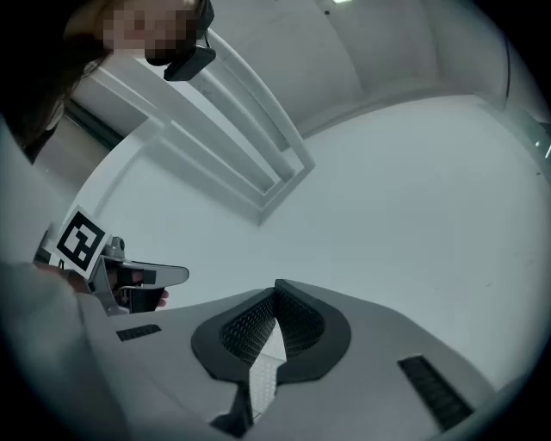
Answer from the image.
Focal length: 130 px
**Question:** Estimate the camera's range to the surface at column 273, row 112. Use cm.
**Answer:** 68.5 cm

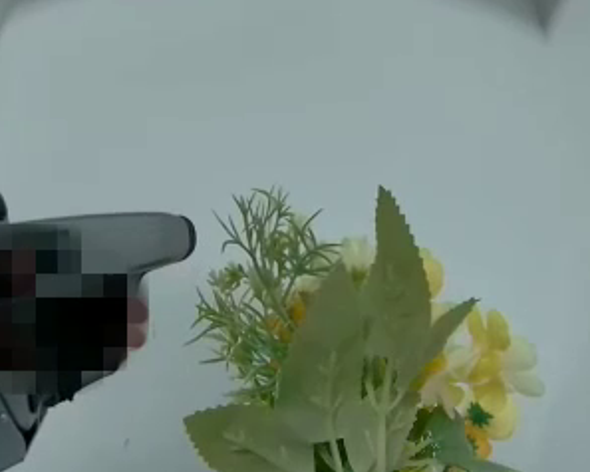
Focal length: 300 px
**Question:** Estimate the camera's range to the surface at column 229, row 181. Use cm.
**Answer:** 37.5 cm

